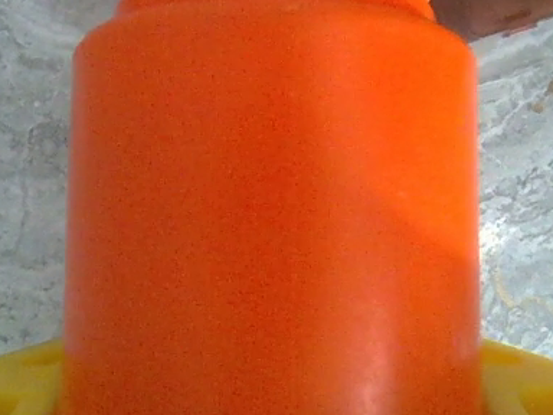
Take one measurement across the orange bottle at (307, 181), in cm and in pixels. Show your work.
True span ≈ 4.8 cm
Edge pixels: (69, 181), (477, 181)
Span in pixels = 477 - 69 = 408 px
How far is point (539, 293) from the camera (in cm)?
14.9
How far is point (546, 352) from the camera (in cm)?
15.0
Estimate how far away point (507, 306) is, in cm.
14.7
